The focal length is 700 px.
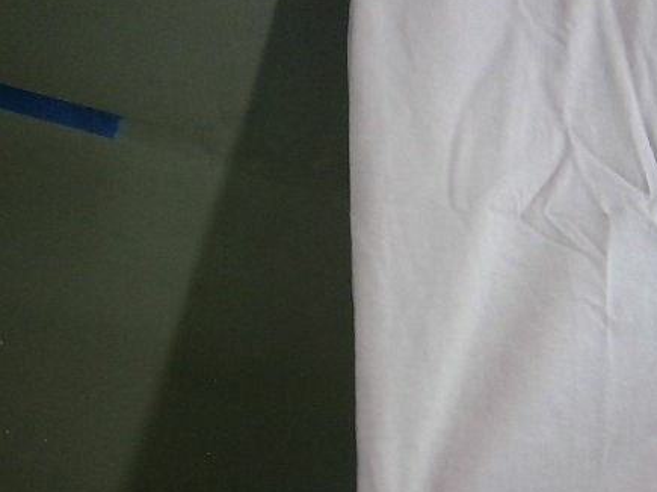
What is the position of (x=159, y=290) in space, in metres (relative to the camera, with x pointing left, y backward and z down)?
(0.073, -0.301, 0.019)

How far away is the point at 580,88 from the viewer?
285mm

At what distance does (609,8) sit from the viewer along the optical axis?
0.936 feet

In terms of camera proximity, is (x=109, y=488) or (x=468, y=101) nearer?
(x=468, y=101)

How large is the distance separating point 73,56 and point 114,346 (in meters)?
0.123

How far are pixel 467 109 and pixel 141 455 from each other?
0.202 m

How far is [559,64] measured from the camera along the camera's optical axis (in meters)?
0.284

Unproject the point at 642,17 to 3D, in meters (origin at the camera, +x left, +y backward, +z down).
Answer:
(-0.124, -0.286, -0.090)

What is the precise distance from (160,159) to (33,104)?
56 millimetres

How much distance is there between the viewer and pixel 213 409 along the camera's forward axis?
0.999ft

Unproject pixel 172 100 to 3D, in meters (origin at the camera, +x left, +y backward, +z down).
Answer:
(0.065, -0.298, -0.061)

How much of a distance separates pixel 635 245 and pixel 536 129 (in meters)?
0.061

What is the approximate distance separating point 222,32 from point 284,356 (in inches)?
5.48

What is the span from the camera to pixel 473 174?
10.90 inches

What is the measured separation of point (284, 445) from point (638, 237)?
6.74 inches

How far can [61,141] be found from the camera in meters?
0.294

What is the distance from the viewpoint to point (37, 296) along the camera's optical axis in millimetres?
299

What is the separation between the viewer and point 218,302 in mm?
301

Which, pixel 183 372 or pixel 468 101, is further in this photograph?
pixel 183 372

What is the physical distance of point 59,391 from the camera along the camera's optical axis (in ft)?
0.993

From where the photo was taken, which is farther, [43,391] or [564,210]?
[43,391]
